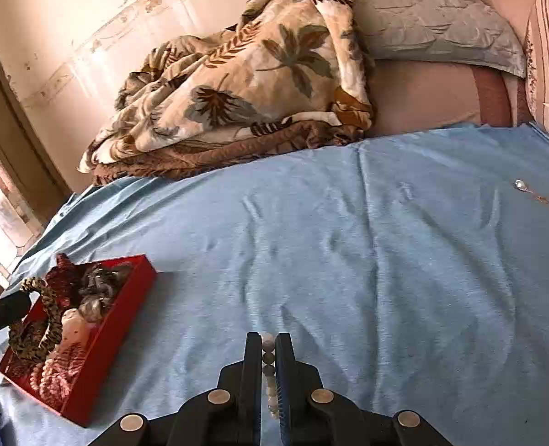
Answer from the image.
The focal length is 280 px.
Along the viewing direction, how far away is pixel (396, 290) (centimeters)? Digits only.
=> 23.8
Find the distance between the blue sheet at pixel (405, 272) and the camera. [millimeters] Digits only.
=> 251
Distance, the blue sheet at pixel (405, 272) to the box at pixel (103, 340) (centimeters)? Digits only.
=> 32.8
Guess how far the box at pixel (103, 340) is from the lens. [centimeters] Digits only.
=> 24.9
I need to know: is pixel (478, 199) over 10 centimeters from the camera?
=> Yes.
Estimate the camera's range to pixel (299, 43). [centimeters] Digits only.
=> 45.2
